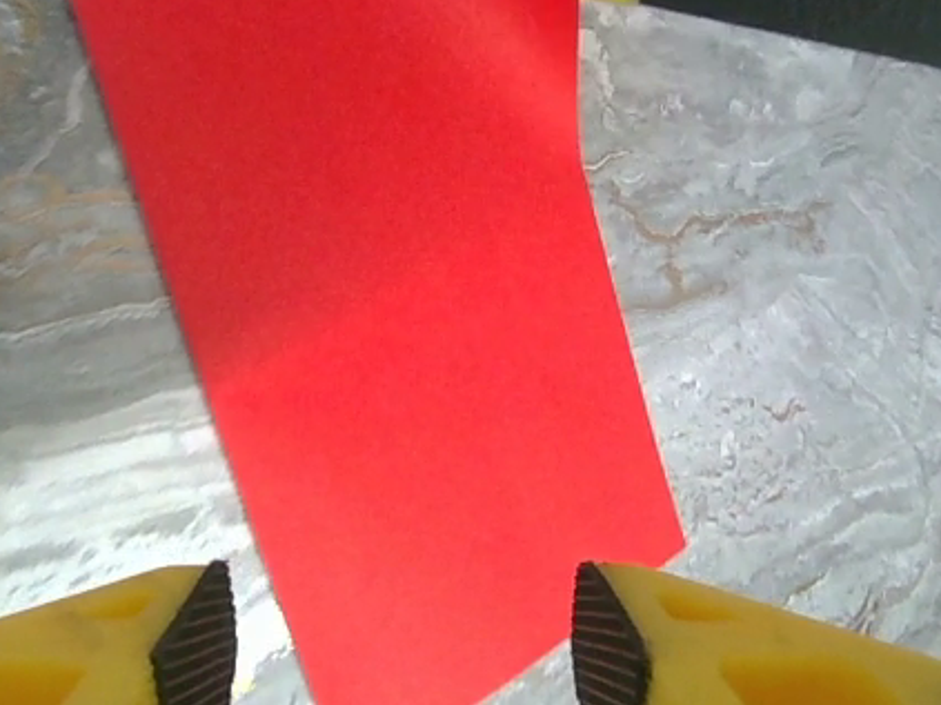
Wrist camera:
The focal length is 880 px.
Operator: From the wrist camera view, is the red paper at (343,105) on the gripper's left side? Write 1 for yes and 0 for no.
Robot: 1
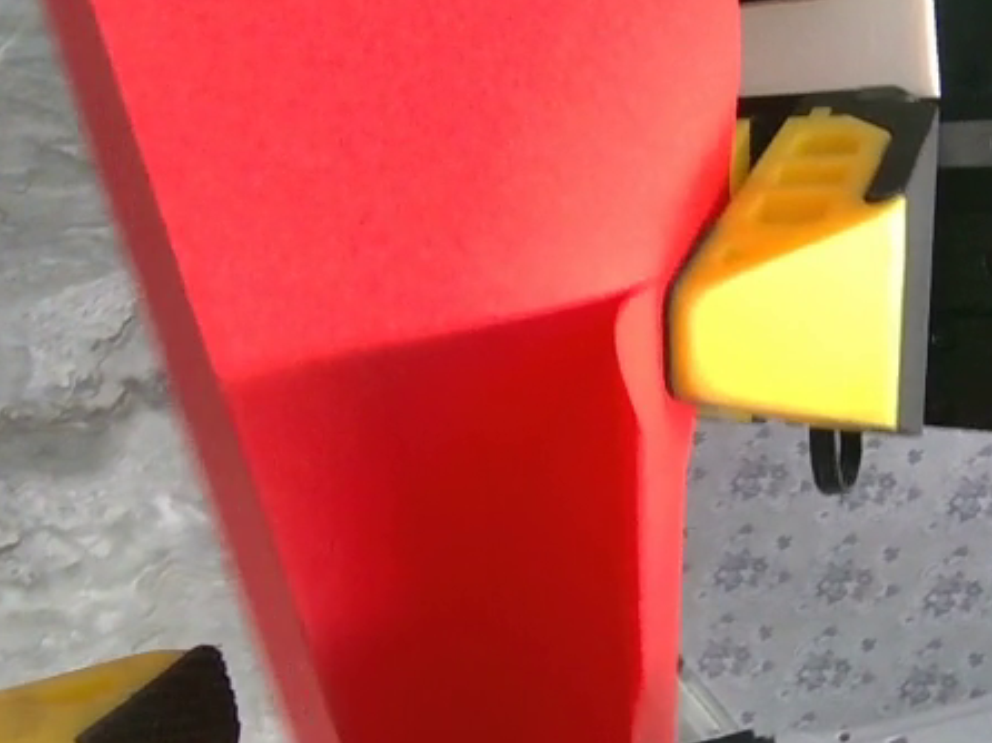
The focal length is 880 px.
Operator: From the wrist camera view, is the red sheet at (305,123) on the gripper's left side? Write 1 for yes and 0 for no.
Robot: 1
